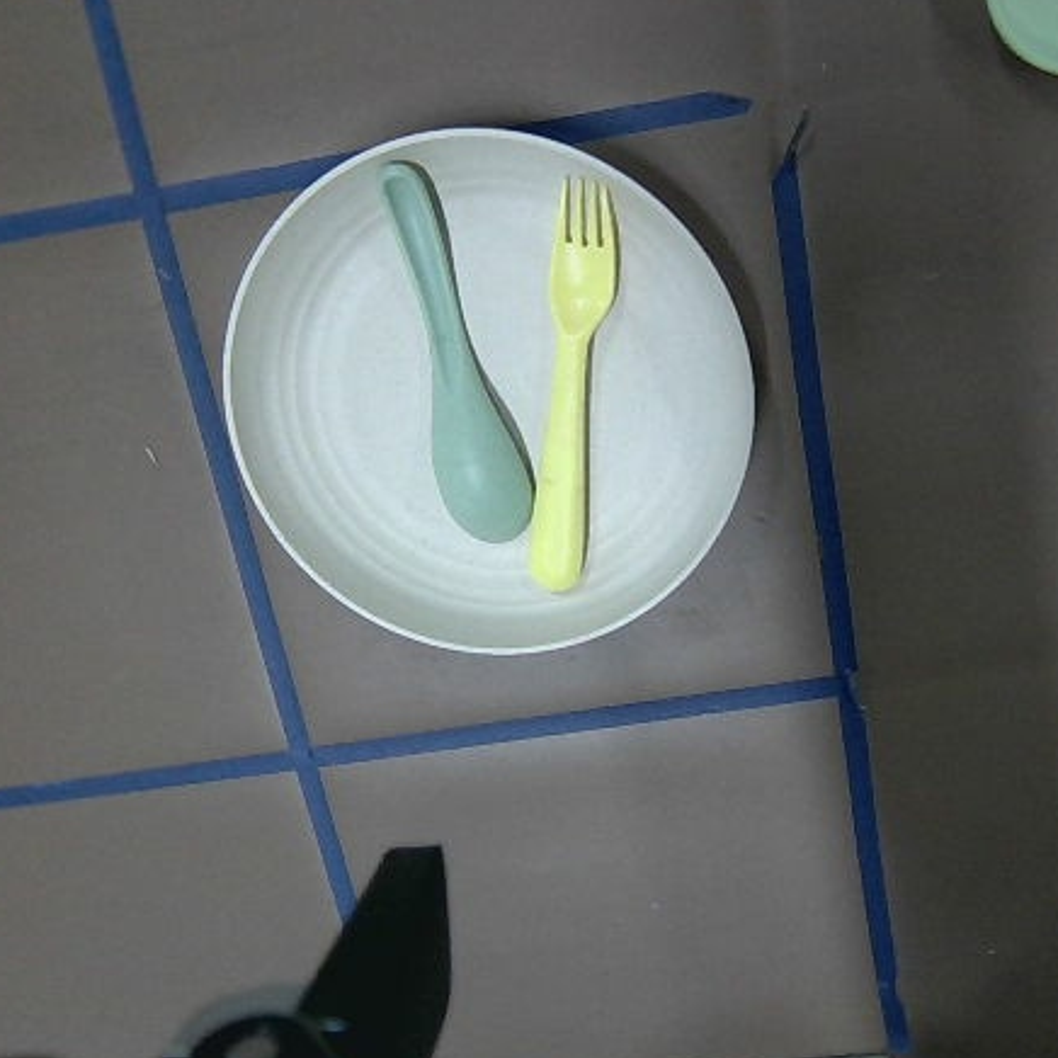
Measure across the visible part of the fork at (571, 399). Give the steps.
Physical size ≈ 16.0 cm
Edges: (552, 590), (593, 182)
Size in pixels = sqrt((593 - 552)^2 + (590 - 182)^2) = 410 px
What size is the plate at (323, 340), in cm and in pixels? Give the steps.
Physical size ≈ 19.9 cm
Edges: (224, 391), (751, 391)
Size in pixels = 751 - 224 = 527 px
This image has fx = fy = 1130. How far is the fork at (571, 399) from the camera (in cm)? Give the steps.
Distance = focal length * physical size / size in pixels = 1130 * 16.0 / 410 = 44.1 cm
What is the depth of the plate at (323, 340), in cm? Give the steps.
Distance = focal length * physical size / size in pixels = 1130 * 19.9 / 527 = 42.7 cm
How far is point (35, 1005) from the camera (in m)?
0.534
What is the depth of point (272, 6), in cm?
41.0
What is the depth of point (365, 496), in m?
0.457
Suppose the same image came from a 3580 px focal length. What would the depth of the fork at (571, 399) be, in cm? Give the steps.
Distance = focal length * physical size / size in pixels = 3580 * 16.0 / 410 = 139.7 cm
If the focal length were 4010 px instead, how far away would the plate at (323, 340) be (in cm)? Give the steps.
Distance = focal length * physical size / size in pixels = 4010 * 19.9 / 527 = 151.4 cm
